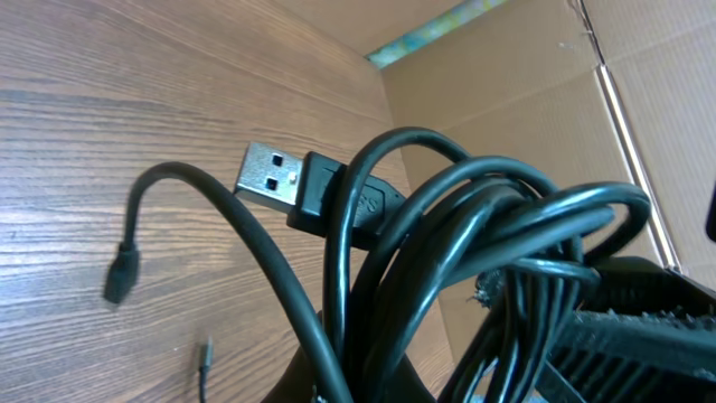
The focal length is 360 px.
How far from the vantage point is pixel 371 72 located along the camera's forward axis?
88.8 cm

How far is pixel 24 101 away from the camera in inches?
11.92

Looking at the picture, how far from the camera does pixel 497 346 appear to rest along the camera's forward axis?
0.120m

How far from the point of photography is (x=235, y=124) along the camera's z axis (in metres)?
0.485

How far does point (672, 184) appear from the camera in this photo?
0.611m

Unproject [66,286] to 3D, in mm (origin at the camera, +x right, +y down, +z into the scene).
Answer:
(-238, 68, 292)

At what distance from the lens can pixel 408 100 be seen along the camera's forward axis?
896 millimetres

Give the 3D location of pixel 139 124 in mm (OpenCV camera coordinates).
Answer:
(-230, -81, 378)

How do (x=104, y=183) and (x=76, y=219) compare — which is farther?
(x=104, y=183)

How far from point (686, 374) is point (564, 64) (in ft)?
2.436

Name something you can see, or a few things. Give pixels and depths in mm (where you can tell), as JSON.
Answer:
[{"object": "black USB plug", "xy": [275, 177]}, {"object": "small plug", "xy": [121, 274], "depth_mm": 324}, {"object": "cables", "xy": [508, 213]}]

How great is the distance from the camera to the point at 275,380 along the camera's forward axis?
42.7 cm

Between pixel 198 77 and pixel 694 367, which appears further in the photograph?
pixel 198 77

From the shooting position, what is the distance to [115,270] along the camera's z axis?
319 mm

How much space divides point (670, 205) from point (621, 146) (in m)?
0.127

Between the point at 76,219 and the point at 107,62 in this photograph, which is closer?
the point at 76,219

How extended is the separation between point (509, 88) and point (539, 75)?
0.199ft

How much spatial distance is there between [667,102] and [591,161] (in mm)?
146
